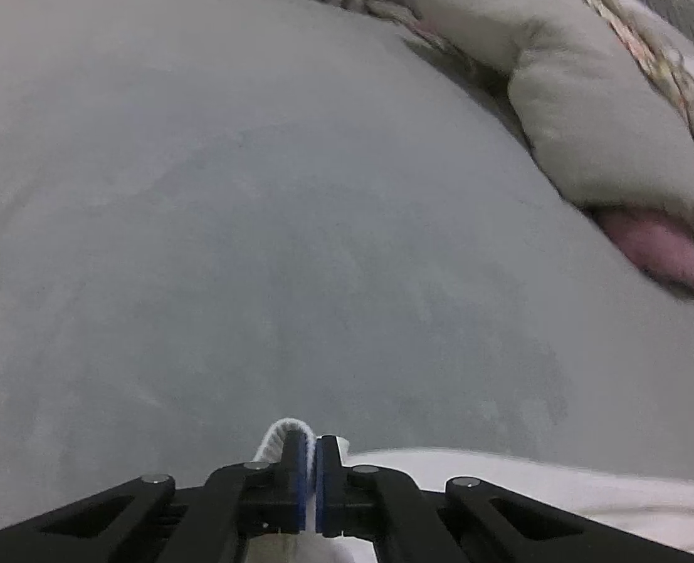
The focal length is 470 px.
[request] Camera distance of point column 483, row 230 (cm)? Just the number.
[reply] 40.7
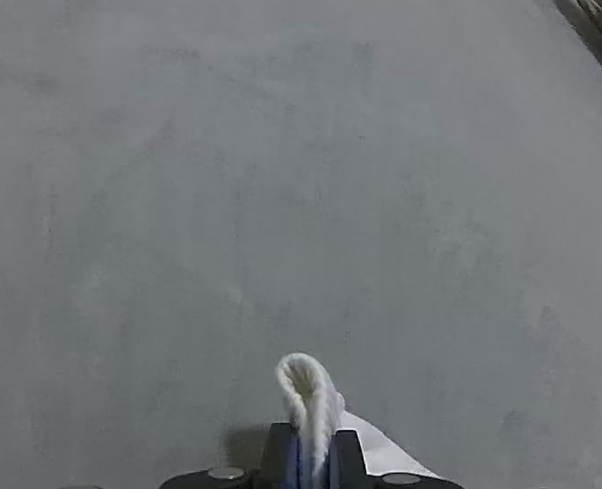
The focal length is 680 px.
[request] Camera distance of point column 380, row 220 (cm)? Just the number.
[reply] 28.6
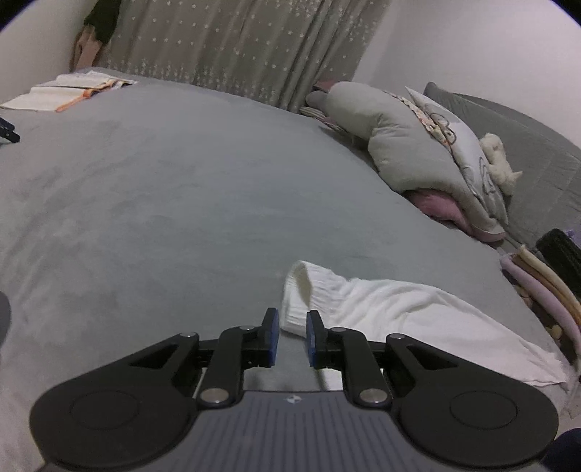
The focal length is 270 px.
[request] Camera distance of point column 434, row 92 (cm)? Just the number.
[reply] 143.2
